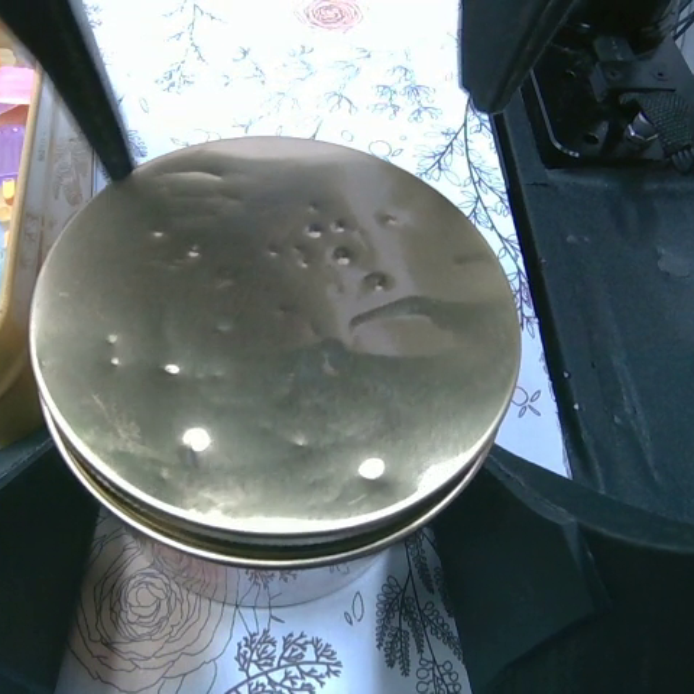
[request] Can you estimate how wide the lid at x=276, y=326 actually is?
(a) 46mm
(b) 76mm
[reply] (b) 76mm
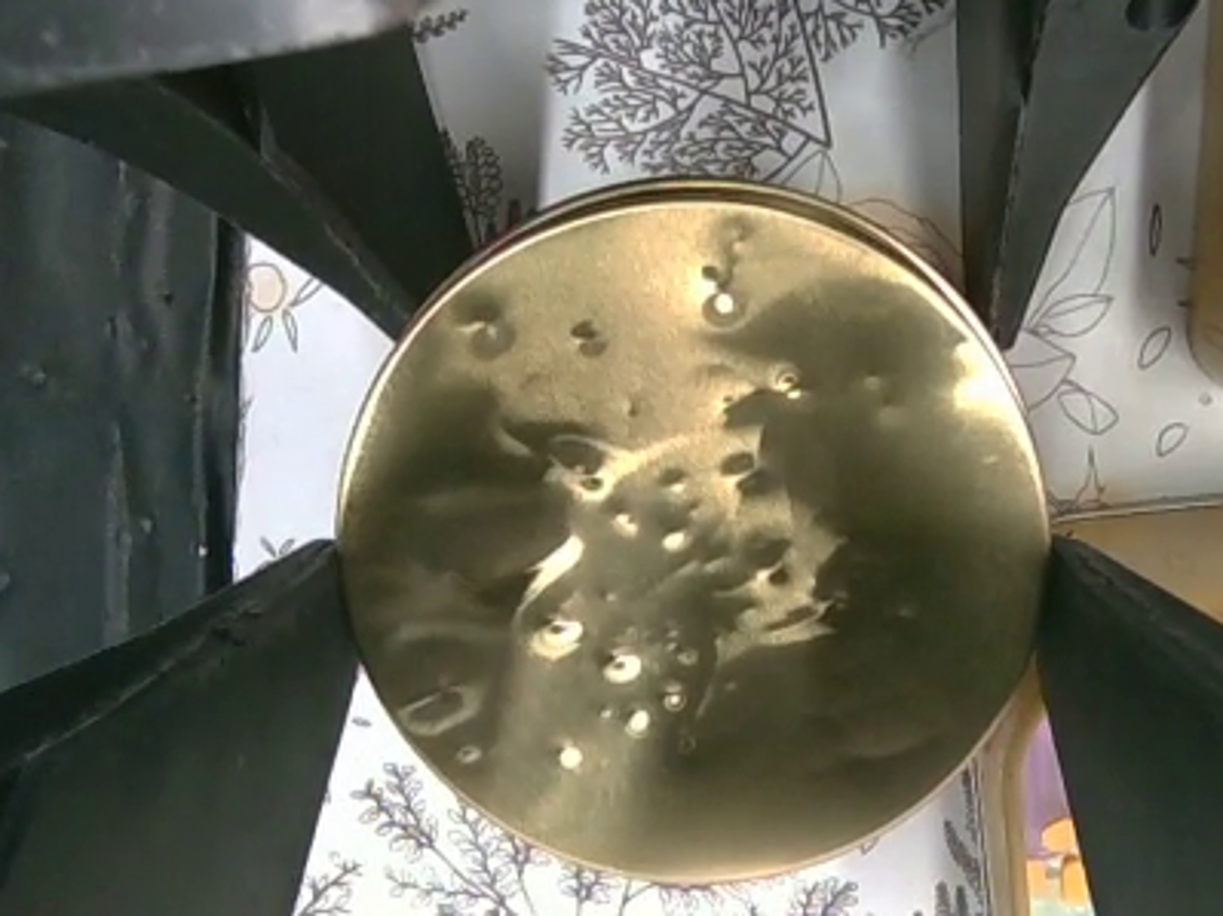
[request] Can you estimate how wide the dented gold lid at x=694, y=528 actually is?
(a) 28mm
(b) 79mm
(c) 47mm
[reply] (b) 79mm
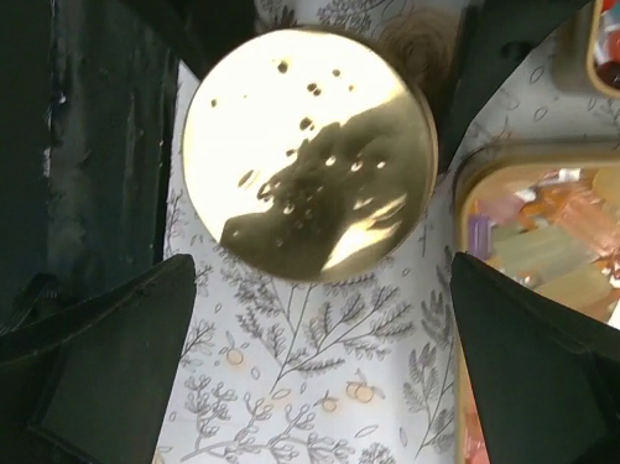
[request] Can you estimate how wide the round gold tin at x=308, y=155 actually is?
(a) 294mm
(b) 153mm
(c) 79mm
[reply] (c) 79mm
